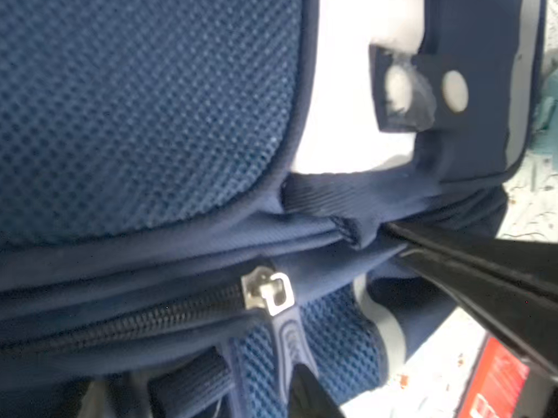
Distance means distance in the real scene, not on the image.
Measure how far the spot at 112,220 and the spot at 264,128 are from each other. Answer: 3.9 centimetres
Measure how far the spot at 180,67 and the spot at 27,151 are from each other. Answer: 3.2 centimetres
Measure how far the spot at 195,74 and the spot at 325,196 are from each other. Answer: 4.9 centimetres
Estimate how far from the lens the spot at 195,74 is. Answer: 7.2 centimetres
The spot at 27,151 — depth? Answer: 5.4 centimetres
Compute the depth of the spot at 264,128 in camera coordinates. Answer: 8.6 centimetres
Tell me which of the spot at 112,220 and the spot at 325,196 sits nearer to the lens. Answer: the spot at 112,220
